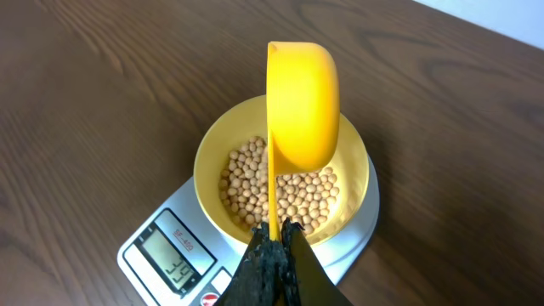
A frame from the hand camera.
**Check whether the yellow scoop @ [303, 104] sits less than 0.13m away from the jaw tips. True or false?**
True.

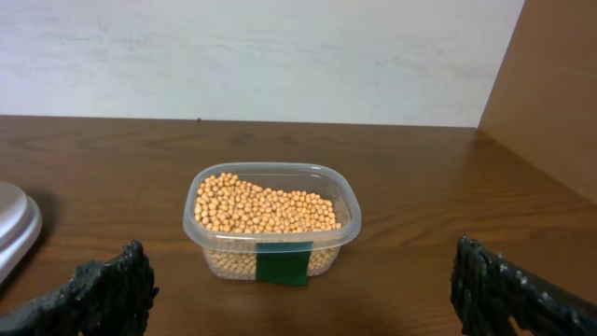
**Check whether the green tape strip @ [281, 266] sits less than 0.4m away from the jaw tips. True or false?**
True.

